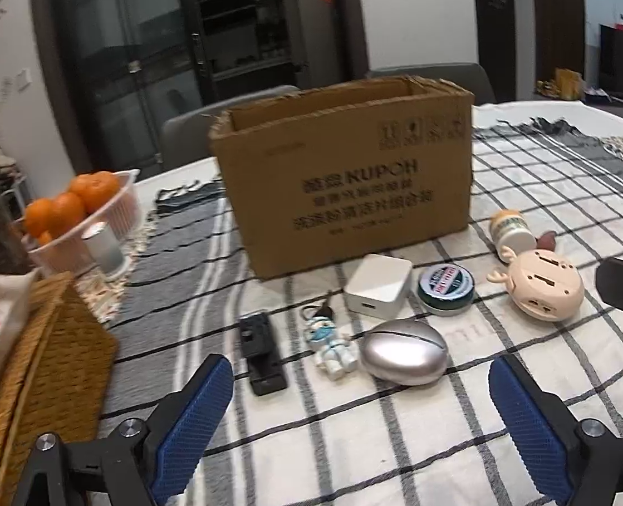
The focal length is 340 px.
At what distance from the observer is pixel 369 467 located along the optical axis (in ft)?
0.58

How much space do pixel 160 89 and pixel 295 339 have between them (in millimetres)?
1609

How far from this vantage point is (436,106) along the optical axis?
0.25 m

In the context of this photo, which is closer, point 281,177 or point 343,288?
point 281,177

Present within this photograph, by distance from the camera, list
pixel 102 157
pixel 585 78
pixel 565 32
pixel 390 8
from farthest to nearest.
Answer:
pixel 585 78 > pixel 565 32 > pixel 102 157 > pixel 390 8

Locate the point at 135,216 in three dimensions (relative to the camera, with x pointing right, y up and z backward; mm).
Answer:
(-302, 63, -525)

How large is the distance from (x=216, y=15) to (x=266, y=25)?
565mm

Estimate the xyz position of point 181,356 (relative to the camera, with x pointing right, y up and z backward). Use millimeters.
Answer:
(-119, -90, -282)

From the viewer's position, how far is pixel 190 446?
80 mm

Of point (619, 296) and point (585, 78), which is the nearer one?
point (619, 296)

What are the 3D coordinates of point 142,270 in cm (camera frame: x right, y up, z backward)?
(-21.9, -2.1, -40.3)

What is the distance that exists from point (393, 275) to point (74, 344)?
285 mm

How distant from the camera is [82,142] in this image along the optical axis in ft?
4.73

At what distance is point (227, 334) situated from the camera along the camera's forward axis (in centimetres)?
29.3

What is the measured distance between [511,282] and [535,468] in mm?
199

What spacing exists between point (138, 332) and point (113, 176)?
28.0cm

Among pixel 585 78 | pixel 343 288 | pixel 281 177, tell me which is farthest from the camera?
pixel 585 78

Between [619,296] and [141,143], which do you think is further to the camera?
[141,143]

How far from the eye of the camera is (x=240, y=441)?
0.21m

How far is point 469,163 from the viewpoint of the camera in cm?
28.7

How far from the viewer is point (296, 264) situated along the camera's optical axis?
0.33 meters

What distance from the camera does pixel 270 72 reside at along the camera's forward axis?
120.87 inches

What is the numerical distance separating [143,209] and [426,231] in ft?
1.69
